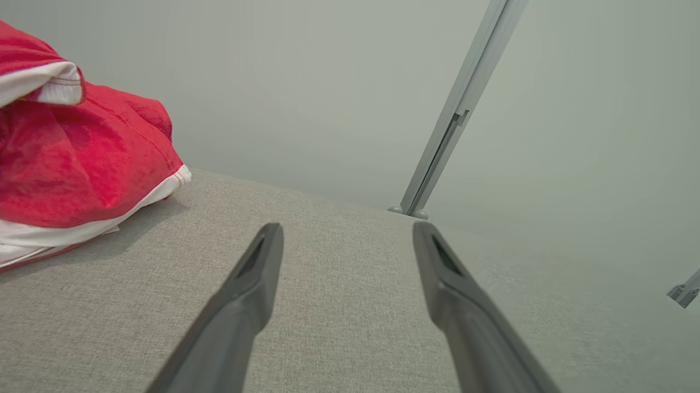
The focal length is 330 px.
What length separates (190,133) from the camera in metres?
0.674

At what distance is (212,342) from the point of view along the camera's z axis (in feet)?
0.217

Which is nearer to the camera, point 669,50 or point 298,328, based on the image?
point 298,328

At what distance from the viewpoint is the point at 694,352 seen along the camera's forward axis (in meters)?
0.420

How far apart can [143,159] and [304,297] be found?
0.576 feet

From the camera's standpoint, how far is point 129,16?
568 mm

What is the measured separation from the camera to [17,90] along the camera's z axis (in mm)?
191

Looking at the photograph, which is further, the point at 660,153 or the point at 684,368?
the point at 660,153

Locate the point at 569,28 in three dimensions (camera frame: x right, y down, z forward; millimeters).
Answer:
(446, -343, 649)

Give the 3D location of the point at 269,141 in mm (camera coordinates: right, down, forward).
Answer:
(-170, -117, 700)

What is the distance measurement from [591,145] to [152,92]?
0.978 m

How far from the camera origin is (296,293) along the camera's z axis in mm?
274

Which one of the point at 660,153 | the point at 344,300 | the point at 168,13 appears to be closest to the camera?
the point at 344,300

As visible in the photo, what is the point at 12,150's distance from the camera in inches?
8.18

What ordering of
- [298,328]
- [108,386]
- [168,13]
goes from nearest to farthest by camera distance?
[108,386]
[298,328]
[168,13]

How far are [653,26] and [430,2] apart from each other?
1.604ft

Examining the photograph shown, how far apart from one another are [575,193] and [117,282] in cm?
97.1

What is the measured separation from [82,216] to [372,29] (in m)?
0.562

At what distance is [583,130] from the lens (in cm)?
75.1

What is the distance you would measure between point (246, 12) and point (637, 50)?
807 mm

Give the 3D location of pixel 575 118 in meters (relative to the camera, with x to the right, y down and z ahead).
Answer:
(0.522, -0.182, 0.737)

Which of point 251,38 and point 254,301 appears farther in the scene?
point 251,38

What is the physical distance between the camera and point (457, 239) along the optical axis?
46.4 centimetres
